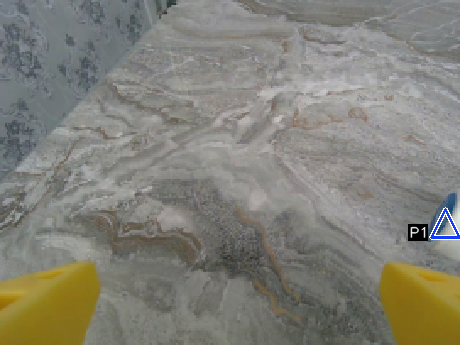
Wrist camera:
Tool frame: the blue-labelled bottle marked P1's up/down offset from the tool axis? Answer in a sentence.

Nudge it 0.3 cm up.

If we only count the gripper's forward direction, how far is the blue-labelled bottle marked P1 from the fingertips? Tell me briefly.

2.7 cm ahead.

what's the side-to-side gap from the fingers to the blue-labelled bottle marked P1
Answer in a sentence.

It's 8.5 cm right.

